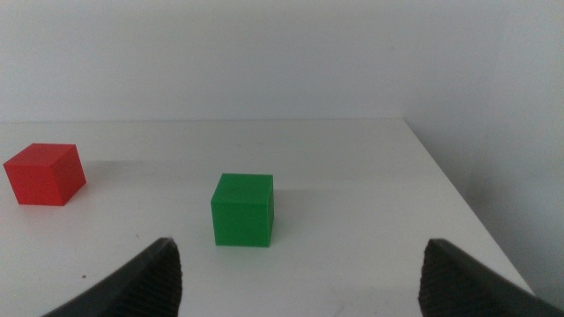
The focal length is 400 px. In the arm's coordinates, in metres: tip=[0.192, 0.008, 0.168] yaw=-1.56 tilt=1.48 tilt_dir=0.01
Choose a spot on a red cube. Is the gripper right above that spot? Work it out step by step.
Red cube: pixel (44, 170)
Spot straight below the gripper: below the picture
Error right in the picture ≈ -0.253 m
Error up in the picture ≈ 0.273 m
Picture right, in the arm's axes = (cos(yaw), sin(yaw)) = (cos(-1.56), sin(-1.56)) = (0.011, -1.000)
Picture up, in the arm's axes = (-sin(yaw), cos(yaw)) = (1.000, 0.011)
Move = error right × picture right + error up × picture up = -0.253 × (0.011, -1.000) + 0.273 × (1.000, 0.011) = (0.270, 0.256) m
Target = tip + move = (0.192, 0.008) + (0.270, 0.256) = (0.462, 0.264) m
Distance to move = √(0.270² + 0.256²) = 0.372 m
Lined up (within 0.02 m)? 0.372 ≥ 0.02, so no
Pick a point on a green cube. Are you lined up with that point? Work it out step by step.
Green cube: pixel (243, 197)
Spot straight below the gripper: below the picture
Error right in the picture ≈ -0.042 m
Error up in the picture ≈ 0.214 m
Picture right, in the arm's axes = (cos(yaw), sin(yaw)) = (cos(-1.56), sin(-1.56)) = (0.011, -1.000)
Picture up, in the arm's axes = (-sin(yaw), cos(yaw)) = (1.000, 0.011)
Move = error right × picture right + error up × picture up = -0.042 × (0.011, -1.000) + 0.214 × (1.000, 0.011) = (0.214, 0.044) m
Target = tip + move = (0.192, 0.008) + (0.214, 0.044) = (0.406, 0.052) m
Distance to move = √(0.214² + 0.044²) = 0.218 m
Lined up (within 0.02 m)? 0.218 ≥ 0.02, so no
